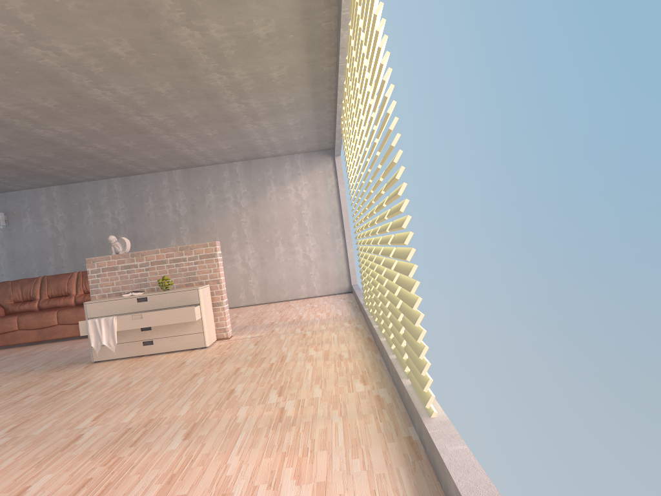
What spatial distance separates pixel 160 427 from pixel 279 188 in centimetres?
695

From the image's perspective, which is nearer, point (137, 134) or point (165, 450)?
point (165, 450)

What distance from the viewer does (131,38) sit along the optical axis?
400 centimetres

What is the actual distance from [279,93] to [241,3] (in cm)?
220

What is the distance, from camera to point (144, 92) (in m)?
5.25

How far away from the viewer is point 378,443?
242cm

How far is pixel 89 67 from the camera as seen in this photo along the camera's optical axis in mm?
4449

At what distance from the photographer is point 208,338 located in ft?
18.8

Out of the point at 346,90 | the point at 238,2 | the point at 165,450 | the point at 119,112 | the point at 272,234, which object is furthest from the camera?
the point at 272,234

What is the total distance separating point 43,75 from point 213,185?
5.29 meters

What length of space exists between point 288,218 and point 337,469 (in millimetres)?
7726

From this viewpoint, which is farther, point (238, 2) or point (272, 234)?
point (272, 234)

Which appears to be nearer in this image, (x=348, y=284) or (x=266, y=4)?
(x=266, y=4)

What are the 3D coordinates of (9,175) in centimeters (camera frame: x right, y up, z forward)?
(-467, 106, 832)

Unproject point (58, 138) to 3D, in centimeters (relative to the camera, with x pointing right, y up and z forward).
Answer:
(-311, 125, 654)

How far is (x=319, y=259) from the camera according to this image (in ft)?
32.1

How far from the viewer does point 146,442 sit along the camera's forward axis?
2.87m

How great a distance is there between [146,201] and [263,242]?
6.94 feet

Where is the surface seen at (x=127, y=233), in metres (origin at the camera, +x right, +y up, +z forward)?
(-3.47, 0.25, 9.78)

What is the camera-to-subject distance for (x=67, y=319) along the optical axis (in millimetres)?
8020

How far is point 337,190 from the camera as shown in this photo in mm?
9771

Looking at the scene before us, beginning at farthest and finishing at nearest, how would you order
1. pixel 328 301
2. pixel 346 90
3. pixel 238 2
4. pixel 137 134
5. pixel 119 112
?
pixel 328 301
pixel 137 134
pixel 119 112
pixel 346 90
pixel 238 2

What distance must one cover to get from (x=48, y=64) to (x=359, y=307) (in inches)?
175
